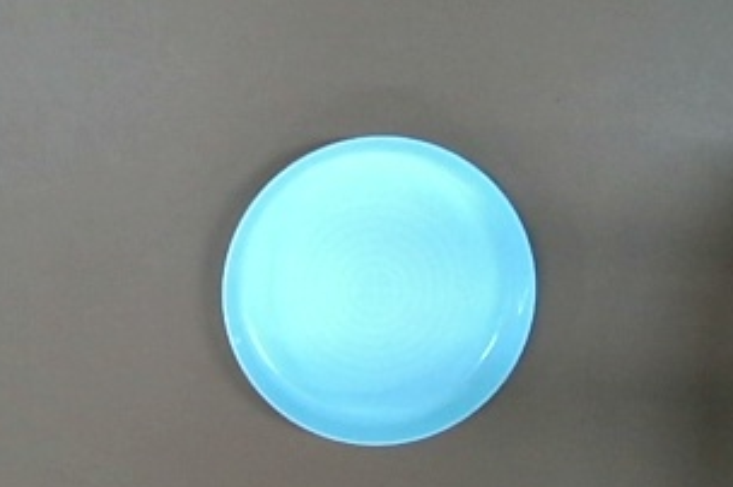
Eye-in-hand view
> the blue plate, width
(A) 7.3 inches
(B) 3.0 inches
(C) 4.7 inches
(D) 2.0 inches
(A)
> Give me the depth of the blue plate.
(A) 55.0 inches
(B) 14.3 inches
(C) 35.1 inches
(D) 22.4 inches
(D)
